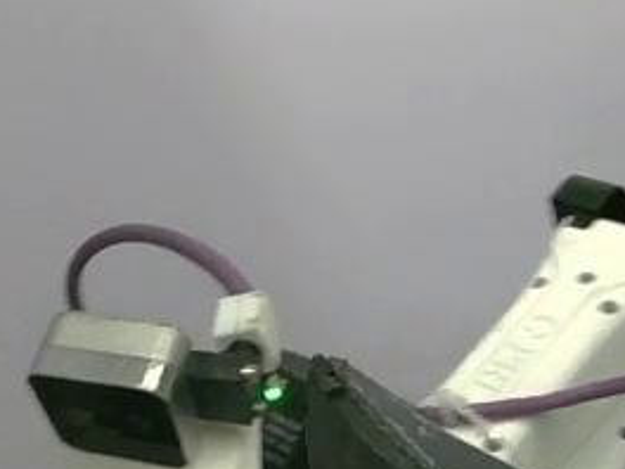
- Checking: how far is the spot at pixel <24, 176> from my camera right now? No need to be exact.
- 732 mm
- Give an estimate of the distance between the spot at pixel <363, 351> and the spot at pixel <24, 176>. No need to be exact.
- 306 mm
- Any idea how far the spot at pixel <474, 238> is from the spot at pixel <611, 65>? No need to be exact.
- 154 mm
- What's the distance to the spot at pixel <611, 65> from the camera position? No need to be exact.
- 712 mm
- For this image, determine the depth of the spot at pixel <548, 67>. No need to be exact.
- 713 mm
- What depth does the camera see the spot at pixel <616, 171> at? No need to be exact.
- 723 mm
- Estimate depth: the spot at pixel <145, 302>. No need to be exact.
- 748 mm
